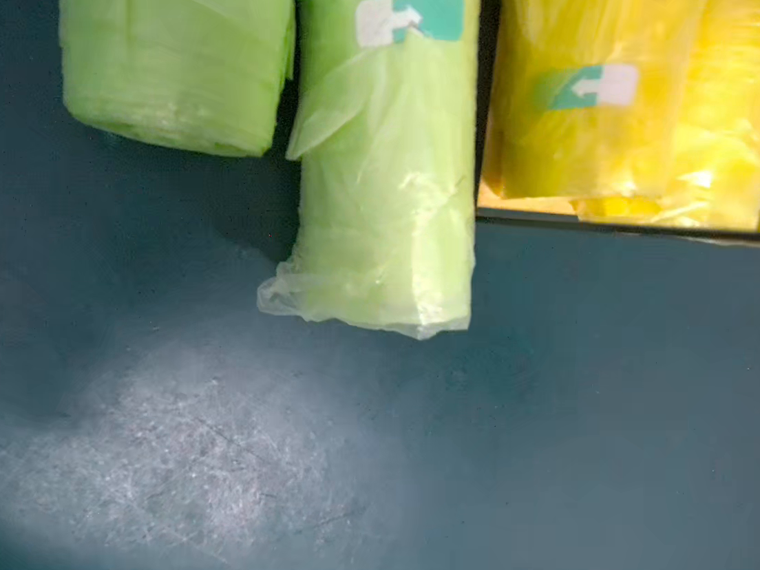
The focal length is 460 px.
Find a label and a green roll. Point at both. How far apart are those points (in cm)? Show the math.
Label: at (429, 13), depth ≈ 11.2 cm
Green roll: at (378, 268), depth ≈ 12.8 cm
Difference across the image ≈ 5.6 cm
Depth difference = 12.8 - 11.2 = 1.6 cm
Total distance = √(difference across the image² + depth difference²) = √(5.6² + 1.6²) = 5.8 cm
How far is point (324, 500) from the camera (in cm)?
20.1
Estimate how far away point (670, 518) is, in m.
0.31
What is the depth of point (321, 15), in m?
0.12
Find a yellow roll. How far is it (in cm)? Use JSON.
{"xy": [599, 13], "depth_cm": 12.2}
